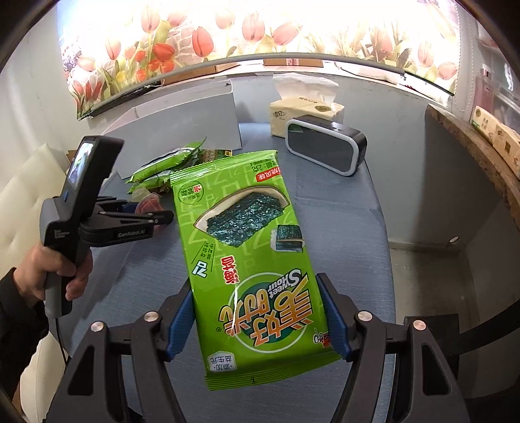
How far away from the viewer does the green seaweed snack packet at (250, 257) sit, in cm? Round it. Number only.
11
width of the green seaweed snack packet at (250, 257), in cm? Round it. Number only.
6
